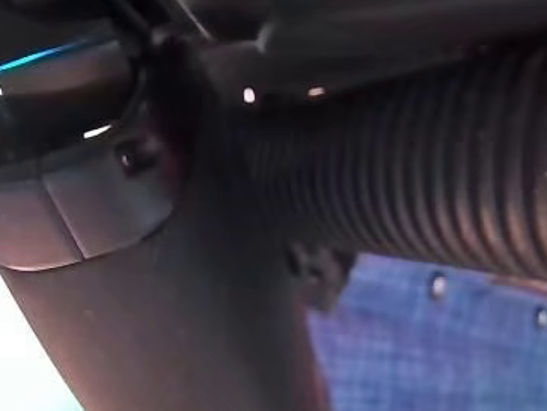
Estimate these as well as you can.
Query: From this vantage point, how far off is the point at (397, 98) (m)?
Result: 0.075
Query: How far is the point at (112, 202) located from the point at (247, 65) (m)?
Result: 0.036
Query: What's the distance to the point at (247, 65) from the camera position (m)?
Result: 0.083
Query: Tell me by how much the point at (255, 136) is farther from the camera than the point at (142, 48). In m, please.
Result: 0.029
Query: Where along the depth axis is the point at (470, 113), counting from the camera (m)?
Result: 0.066
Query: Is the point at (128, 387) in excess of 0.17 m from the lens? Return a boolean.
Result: false
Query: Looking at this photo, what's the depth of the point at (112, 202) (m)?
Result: 0.063
